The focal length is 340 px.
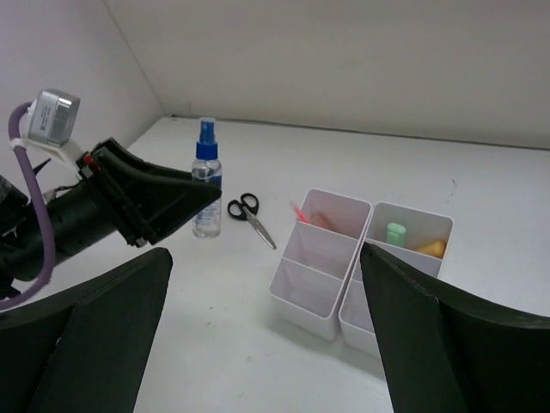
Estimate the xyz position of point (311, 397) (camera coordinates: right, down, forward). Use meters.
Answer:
(0.043, 0.236, 0.421)

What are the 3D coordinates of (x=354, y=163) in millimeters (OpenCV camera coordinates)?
(161, -93, 704)

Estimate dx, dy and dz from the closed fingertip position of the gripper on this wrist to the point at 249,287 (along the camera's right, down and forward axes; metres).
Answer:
(-0.039, 0.109, 0.403)

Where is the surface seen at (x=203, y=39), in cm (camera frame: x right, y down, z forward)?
(-17.7, -40.9, 81.3)

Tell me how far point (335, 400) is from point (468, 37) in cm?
59.8

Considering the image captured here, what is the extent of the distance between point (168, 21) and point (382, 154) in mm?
606

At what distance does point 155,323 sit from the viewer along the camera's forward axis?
0.427 ft

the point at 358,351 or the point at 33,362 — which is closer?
the point at 33,362

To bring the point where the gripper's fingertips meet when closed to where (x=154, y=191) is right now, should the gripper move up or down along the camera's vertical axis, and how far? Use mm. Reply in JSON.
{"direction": "up", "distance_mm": 36}

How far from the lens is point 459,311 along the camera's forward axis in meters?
0.074

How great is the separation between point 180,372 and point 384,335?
1.456ft

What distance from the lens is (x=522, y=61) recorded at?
0.553 m

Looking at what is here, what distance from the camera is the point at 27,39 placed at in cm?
73.3

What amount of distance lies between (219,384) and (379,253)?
41.3 centimetres

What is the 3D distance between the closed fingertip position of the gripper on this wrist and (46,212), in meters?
0.238

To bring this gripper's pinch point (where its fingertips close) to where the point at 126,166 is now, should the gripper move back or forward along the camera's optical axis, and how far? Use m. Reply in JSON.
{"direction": "forward", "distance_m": 0.161}

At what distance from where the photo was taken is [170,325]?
53.4 centimetres

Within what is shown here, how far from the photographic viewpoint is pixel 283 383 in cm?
44.0

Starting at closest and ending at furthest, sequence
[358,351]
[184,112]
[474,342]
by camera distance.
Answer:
[474,342] < [358,351] < [184,112]

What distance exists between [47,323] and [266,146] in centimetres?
76.5

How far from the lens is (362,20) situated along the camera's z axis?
619 mm

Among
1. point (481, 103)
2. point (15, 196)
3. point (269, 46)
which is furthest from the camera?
point (269, 46)

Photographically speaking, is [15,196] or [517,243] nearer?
[15,196]

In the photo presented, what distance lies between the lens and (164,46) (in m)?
0.888

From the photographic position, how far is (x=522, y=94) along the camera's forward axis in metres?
0.587

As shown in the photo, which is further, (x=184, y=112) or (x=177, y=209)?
(x=184, y=112)

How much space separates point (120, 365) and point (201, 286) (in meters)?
0.485
